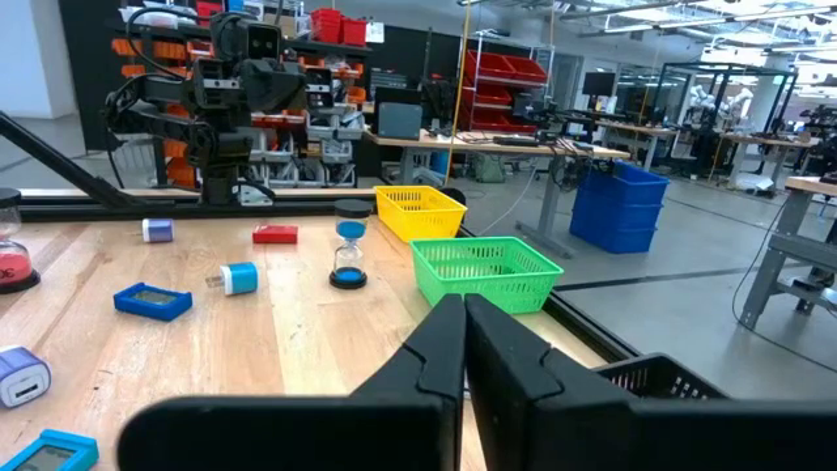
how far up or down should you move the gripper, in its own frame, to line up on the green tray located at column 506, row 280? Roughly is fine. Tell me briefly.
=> Shift 14 cm down.
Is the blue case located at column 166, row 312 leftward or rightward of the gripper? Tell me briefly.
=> Should be left.
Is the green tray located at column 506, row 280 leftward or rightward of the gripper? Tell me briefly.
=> Should be right.
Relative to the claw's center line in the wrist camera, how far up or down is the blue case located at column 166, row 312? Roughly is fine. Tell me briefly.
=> Moving 15 cm down aligns it.
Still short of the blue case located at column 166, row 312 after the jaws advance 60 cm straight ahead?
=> nope
